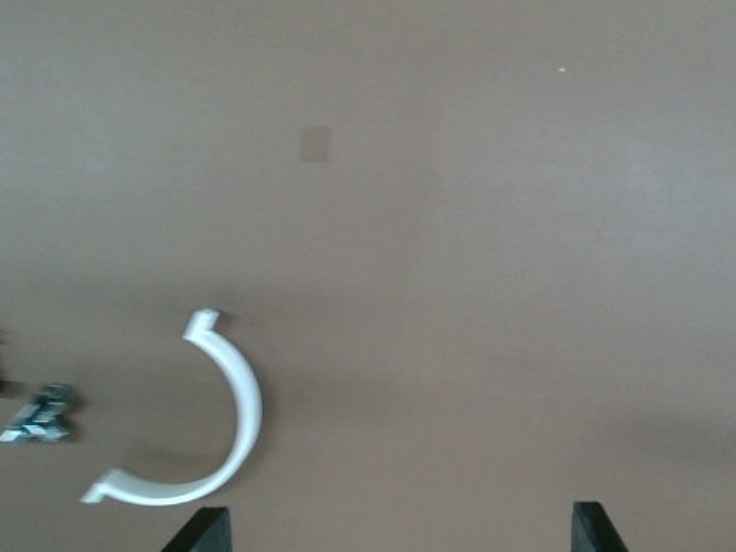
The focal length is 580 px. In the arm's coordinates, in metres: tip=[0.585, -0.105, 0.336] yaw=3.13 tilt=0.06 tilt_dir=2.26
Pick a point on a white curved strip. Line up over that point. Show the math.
White curved strip: at (118, 485)
Where the gripper would land: (414, 318)
Gap right in the image ≈ -0.260 m
Gap up in the image ≈ -0.139 m
Image right, in the arm's axes = (cos(yaw), sin(yaw)) = (cos(3.13), sin(3.13)) = (-1.000, 0.012)
Image up, in the arm's axes = (-sin(yaw), cos(yaw)) = (-0.012, -1.000)
Move = gap right · image right + gap up · image up = -0.260 · (-1.000, 0.012) + (-0.139) · (-0.012, -1.000) = (0.262, 0.136) m
Goal = tip + move = (0.585, -0.105) + (0.262, 0.136) = (0.847, 0.031) m
Distance to move = √(0.262² + 0.136²) = 0.295 m
Lined up to begin with (within 0.02 m)? 0.295 ≥ 0.02, so no
